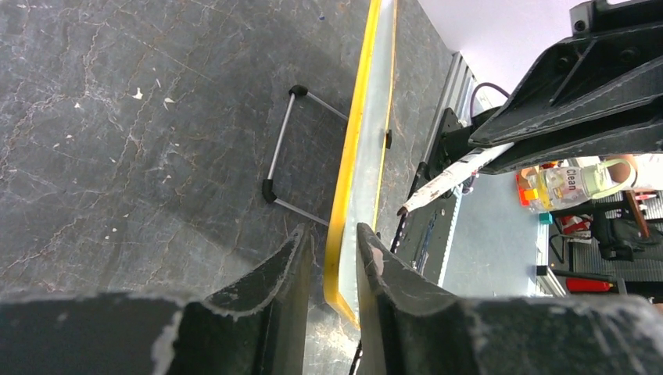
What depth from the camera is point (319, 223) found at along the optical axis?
1.318 feet

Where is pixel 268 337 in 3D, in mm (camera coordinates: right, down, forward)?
(-12, 27, 61)

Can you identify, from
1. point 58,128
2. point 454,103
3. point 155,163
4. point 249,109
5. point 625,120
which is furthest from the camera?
point 454,103

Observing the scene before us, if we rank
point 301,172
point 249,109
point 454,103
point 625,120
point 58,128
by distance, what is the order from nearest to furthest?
point 625,120
point 58,128
point 249,109
point 301,172
point 454,103

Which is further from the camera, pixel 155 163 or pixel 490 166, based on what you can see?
pixel 155 163

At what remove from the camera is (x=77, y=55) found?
265 millimetres

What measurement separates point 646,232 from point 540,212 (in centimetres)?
225.0

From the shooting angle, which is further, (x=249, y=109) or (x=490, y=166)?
(x=249, y=109)

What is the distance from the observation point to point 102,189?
260 mm

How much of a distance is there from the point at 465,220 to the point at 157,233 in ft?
1.793

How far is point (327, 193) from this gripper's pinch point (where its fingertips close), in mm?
272

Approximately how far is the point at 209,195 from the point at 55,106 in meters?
0.132

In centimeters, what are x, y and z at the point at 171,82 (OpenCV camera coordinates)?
(-15.4, -9.9, 31.3)

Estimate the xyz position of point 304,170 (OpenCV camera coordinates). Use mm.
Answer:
(-38, -21, 402)

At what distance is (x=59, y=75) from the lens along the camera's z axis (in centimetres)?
25.5

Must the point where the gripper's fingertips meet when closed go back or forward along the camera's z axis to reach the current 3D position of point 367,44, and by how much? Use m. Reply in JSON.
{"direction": "forward", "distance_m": 0.036}

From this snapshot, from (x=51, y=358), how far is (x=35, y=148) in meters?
0.281

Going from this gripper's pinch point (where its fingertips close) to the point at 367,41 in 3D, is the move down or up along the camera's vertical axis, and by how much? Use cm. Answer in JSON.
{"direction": "up", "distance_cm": 10.0}

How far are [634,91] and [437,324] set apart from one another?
169 millimetres

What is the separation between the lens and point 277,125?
1.274 ft

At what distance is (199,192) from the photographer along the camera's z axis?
311 millimetres

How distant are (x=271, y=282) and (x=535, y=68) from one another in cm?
18.2

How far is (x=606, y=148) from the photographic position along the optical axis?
0.156m

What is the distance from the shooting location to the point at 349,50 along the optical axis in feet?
1.672

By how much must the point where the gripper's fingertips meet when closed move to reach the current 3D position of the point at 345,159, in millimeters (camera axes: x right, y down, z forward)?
(6, -32, 7)

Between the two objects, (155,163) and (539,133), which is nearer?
(539,133)

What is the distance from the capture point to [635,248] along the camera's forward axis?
7.923 feet
